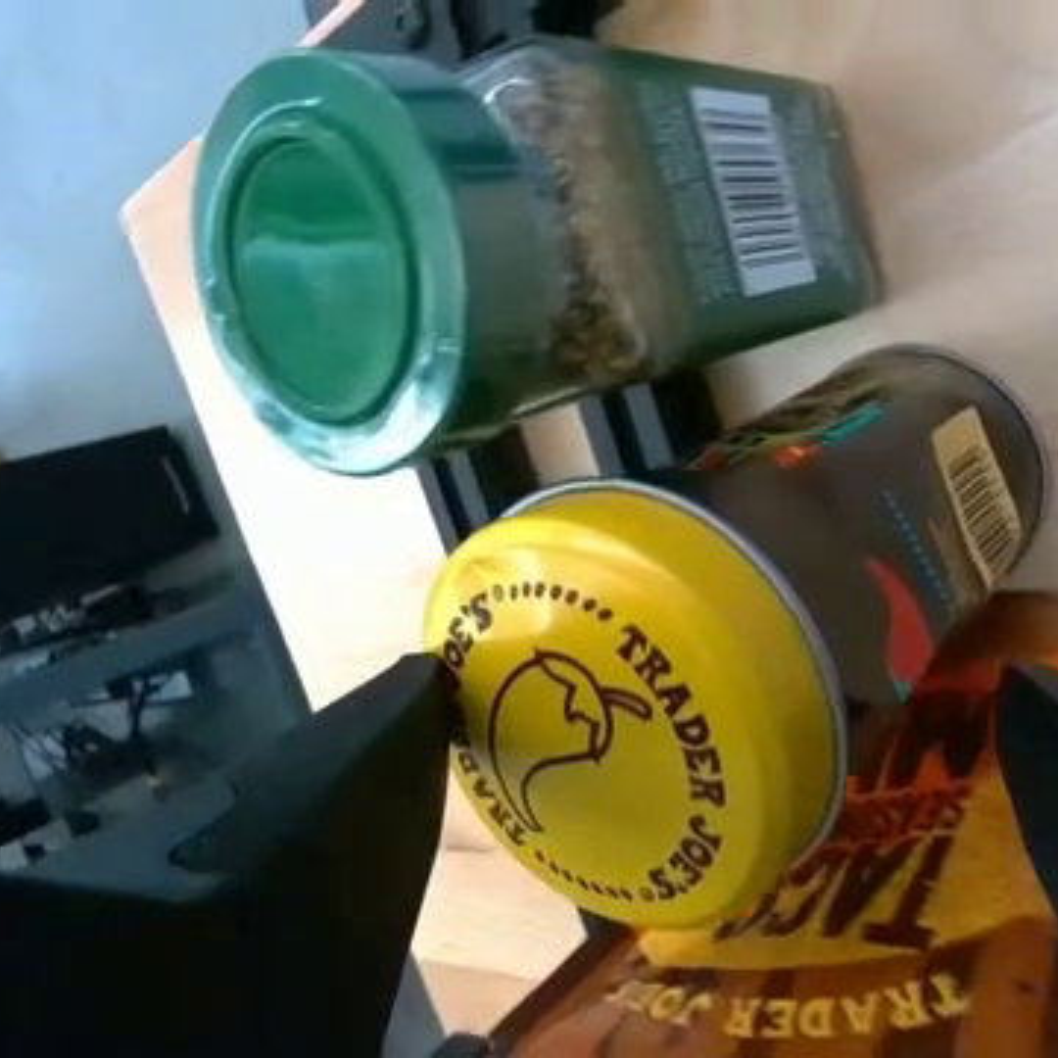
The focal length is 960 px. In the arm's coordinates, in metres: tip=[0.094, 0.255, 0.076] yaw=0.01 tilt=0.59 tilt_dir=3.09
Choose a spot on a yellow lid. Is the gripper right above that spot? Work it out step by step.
Yellow lid: at (642, 706)
Spot straight below the gripper: (708, 704)
Gap right in the image ≈ 0.003 m
Gap up in the image ≈ 0.009 m
Image right, in the arm's axes = (cos(yaw), sin(yaw)) = (cos(0.01), sin(0.01)) = (1.000, 0.010)
Image up, in the arm's axes = (-sin(yaw), cos(yaw)) = (-0.010, 1.000)
Move = gap right · image right + gap up · image up = 0.003 · (1.000, 0.010) + 0.009 · (-0.010, 1.000) = (0.003, 0.009) m
Goal = tip + move = (0.094, 0.255) + (0.003, 0.009) = (0.097, 0.264) m
Distance to move = √(0.003² + 0.009²) = 0.009 m
Lined up (within 0.02 m)? 0.009 < 0.02, so yes
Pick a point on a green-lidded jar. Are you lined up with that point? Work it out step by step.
Green-lidded jar: at (465, 251)
Spot straight below the gripper: (708, 704)
Gap right in the image ≈ -0.018 m
Gap up in the image ≈ 0.050 m
Image right, in the arm's axes = (cos(yaw), sin(yaw)) = (cos(0.01), sin(0.01)) = (1.000, 0.010)
Image up, in the arm's axes = (-sin(yaw), cos(yaw)) = (-0.010, 1.000)
Move = gap right · image right + gap up · image up = -0.018 · (1.000, 0.010) + 0.050 · (-0.010, 1.000) = (-0.018, 0.050) m
Goal = tip + move = (0.094, 0.255) + (-0.018, 0.050) = (0.076, 0.305) m
Distance to move = √((-0.018)² + 0.050²) = 0.053 m
Lined up (within 0.02 m)? 0.053 ≥ 0.02, so no
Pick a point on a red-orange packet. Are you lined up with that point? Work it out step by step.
Red-orange packet: at (936, 853)
Spot straight below the gripper: (708, 704)
Gap right in the image ≈ 0.022 m
Gap up in the image ≈ -0.024 m
Image right, in the arm's axes = (cos(yaw), sin(yaw)) = (cos(0.01), sin(0.01)) = (1.000, 0.010)
Image up, in the arm's axes = (-sin(yaw), cos(yaw)) = (-0.010, 1.000)
Move = gap right · image right + gap up · image up = 0.022 · (1.000, 0.010) + (-0.024) · (-0.010, 1.000) = (0.022, -0.024) m
Goal = tip + move = (0.094, 0.255) + (0.022, -0.024) = (0.116, 0.231) m
Distance to move = √(0.022² + (-0.024)²) = 0.033 m
Lined up (within 0.02 m)? 0.033 ≥ 0.02, so no
